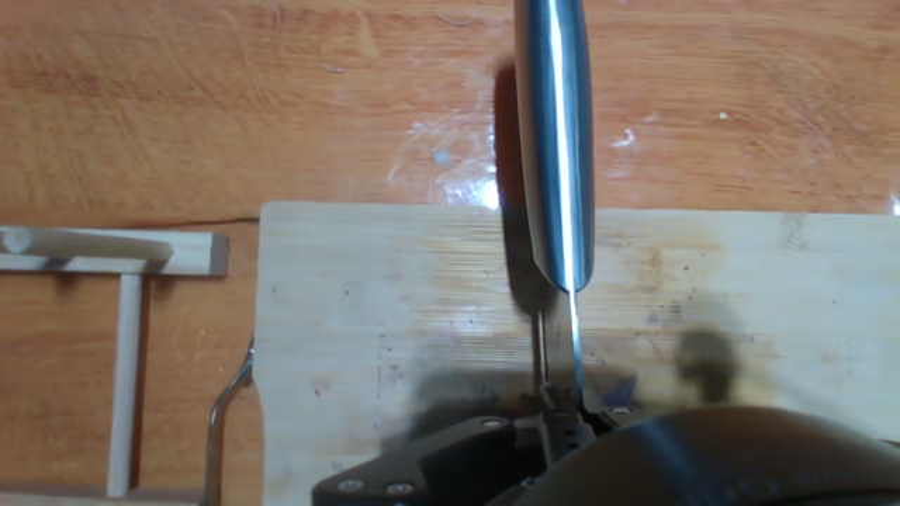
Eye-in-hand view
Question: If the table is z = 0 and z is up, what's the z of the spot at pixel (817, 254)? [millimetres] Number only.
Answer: 18

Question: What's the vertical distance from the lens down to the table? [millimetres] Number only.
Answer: 302

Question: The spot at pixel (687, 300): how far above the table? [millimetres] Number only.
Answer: 19

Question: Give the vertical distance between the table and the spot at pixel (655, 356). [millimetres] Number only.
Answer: 19

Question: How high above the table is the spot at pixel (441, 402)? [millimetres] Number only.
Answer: 18

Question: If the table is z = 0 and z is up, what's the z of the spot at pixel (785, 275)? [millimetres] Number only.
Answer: 18

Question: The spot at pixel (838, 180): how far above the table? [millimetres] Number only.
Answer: 0

